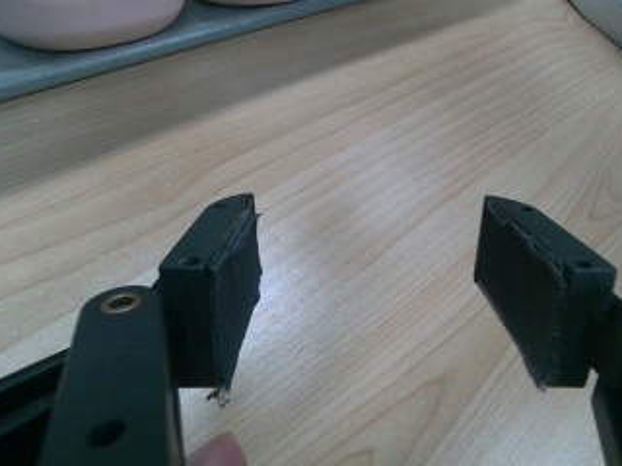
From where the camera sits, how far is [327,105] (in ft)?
0.736

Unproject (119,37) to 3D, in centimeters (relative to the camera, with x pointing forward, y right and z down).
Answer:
(19.3, -8.4, -8.7)

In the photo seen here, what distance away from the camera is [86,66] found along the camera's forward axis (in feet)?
0.636

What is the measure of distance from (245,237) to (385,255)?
100 mm

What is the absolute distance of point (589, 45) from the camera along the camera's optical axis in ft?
1.079

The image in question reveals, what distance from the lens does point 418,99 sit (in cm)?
24.3

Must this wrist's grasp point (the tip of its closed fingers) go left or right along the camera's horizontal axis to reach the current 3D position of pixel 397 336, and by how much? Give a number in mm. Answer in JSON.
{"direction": "right", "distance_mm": 22}

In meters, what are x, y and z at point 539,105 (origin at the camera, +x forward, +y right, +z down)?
(0.269, 0.152, -0.085)

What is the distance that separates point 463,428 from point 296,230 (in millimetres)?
102

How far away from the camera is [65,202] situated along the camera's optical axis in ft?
0.547

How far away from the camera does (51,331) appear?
5.65 inches

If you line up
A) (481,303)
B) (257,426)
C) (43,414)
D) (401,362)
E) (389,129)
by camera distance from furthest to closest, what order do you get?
1. (389,129)
2. (481,303)
3. (401,362)
4. (257,426)
5. (43,414)

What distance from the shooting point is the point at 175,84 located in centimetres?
20.9

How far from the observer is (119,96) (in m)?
0.198

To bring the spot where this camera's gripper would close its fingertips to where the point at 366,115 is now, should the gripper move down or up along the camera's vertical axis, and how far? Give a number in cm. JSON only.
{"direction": "up", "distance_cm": 5.9}

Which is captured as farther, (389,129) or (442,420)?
(389,129)

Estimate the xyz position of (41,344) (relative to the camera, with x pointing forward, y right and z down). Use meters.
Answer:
(0.141, -0.086, 0.036)

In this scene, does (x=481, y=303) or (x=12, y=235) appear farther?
(x=481, y=303)

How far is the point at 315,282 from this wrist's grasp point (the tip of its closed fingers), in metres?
0.070

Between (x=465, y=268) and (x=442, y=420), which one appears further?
(x=465, y=268)

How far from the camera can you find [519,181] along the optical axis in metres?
0.228

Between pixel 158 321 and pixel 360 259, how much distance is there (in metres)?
0.119

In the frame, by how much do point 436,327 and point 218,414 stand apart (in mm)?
91

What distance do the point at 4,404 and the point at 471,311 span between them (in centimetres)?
16.2

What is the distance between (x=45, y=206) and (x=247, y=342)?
0.092 meters

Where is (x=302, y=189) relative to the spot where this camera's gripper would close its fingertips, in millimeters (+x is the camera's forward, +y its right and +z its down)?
(86, -16, -15)

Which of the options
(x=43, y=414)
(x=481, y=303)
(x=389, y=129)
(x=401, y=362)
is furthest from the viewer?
(x=389, y=129)
